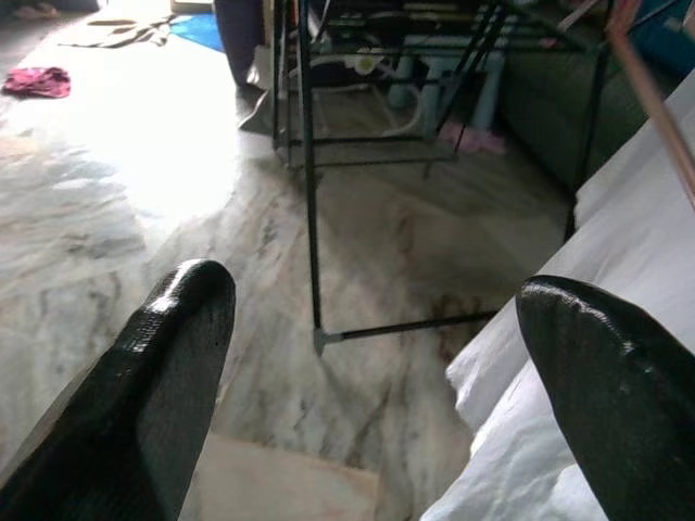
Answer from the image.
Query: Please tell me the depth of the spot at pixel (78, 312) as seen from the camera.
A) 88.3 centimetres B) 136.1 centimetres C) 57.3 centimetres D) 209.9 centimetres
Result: A)
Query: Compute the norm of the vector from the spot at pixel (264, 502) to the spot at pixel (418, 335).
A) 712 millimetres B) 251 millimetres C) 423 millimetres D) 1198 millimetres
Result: C)
